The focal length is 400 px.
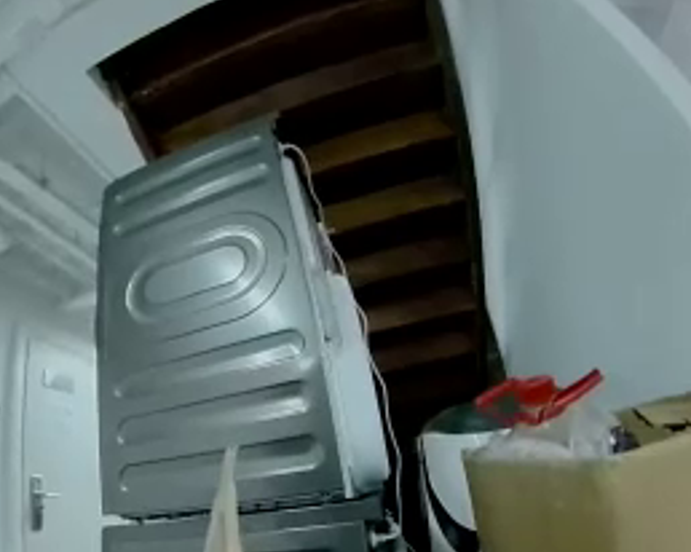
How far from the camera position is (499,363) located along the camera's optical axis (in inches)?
89.53

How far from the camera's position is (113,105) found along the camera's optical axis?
4.580 feet

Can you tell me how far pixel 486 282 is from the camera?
85.18 inches

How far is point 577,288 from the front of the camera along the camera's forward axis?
133.2 centimetres

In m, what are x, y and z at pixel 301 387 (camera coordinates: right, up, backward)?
(-0.067, -0.176, -0.627)

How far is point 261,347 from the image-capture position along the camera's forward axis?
669 millimetres

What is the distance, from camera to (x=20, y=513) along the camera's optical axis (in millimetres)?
1409

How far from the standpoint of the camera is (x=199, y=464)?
585 mm

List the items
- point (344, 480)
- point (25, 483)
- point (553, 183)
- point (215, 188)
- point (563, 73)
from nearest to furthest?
point (344, 480) → point (215, 188) → point (563, 73) → point (553, 183) → point (25, 483)

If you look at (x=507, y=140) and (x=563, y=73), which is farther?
(x=507, y=140)

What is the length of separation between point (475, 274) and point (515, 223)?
1.016 ft

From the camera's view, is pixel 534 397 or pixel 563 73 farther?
pixel 563 73

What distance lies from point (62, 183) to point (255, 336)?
1.750m

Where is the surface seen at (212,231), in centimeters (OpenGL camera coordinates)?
(-26.1, 9.6, -79.6)

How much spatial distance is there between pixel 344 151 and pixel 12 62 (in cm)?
126.6

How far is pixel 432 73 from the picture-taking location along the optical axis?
1.581m

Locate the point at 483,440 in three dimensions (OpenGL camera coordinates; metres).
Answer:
(0.407, -0.443, -1.092)

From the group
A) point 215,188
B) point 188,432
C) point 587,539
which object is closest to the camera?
point 587,539

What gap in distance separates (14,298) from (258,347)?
221.1cm

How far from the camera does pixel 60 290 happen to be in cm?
228.9

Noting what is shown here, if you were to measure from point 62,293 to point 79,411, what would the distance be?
82.7cm

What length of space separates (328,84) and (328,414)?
1344 mm

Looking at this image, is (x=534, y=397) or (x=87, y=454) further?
(x=87, y=454)
